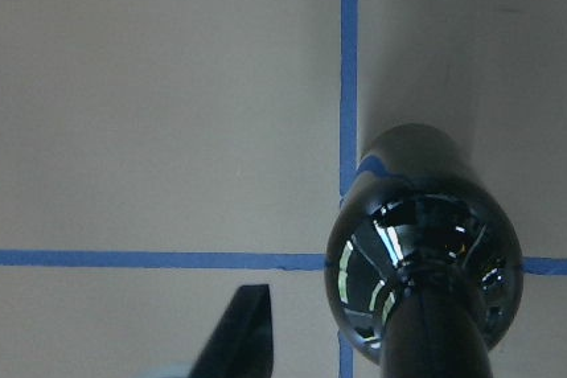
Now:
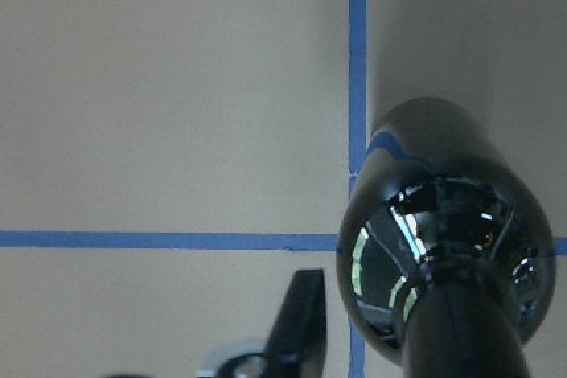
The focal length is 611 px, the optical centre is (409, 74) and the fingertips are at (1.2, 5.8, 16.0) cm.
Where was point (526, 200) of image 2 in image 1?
[497, 216]
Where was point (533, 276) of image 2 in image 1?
[501, 285]
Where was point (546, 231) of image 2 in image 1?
[515, 246]
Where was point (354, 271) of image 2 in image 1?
[341, 280]
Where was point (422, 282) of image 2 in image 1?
[399, 284]
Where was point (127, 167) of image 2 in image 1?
[129, 188]
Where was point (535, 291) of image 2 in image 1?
[503, 299]
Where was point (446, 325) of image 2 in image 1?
[419, 325]
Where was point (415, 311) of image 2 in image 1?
[393, 314]
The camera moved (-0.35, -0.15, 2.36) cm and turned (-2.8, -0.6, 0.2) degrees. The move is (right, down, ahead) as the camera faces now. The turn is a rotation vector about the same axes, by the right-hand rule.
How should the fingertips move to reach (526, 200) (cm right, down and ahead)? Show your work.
Same point in image 1: (497, 216)
Lens distortion: small
With the camera's turn undone = (497, 216) rotated by (2.8, 0.6, -0.2) degrees = (503, 185)
Parallax in x = 503 - 526 = -23 px
Pixels from centre = 503 - 409 = 94 px
Depth = (focal length * move right - pixels from centre * move ahead) / parallax = (611 * (-0.35) - 94 * 2.36) / (-23) = (-213.85 - 221.84) / (-23) = -435.69 / (-23) = 18.9 cm
Right of the camera = (x - centre x) * depth / focal length = (526 - 409) * 18.9 / 611 = 3.6 cm
Down from the camera = (y - centre y) * depth / focal length = (200 - 74) * 18.9 / 611 = 3.9 cm
Offset = (right, down, depth) - fingertips = (3.6, 3.9, 18.9) - (1.2, 5.8, 16.0) = (2.4, -1.9, 2.9) cm
If I closed now, would that point be between the fingertips? no
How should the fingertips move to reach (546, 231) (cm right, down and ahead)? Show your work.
Same point in image 1: (515, 246)
Lens distortion: small
With the camera's turn undone = (515, 246) rotated by (2.8, 0.6, -0.2) degrees = (521, 214)
Parallax in x = 521 - 546 = -25 px
Pixels from centre = 521 - 409 = 112 px
Depth = (focal length * move right - pixels from centre * move ahead) / parallax = (611 * (-0.35) - 112 * 2.36) / (-25) = (-213.85 - 264.32) / (-25) = -478.17 / (-25) = 19.1 cm
Right of the camera = (x - centre x) * depth / focal length = (546 - 409) * 19.1 / 611 = 4.3 cm
Down from the camera = (y - centre y) * depth / focal length = (231 - 74) * 19.1 / 611 = 4.9 cm
Offset = (right, down, depth) - fingertips = (4.3, 4.9, 19.1) - (1.2, 5.8, 16.0) = (3.1, -0.9, 3.1) cm
If I closed now, would that point be between the fingertips? no
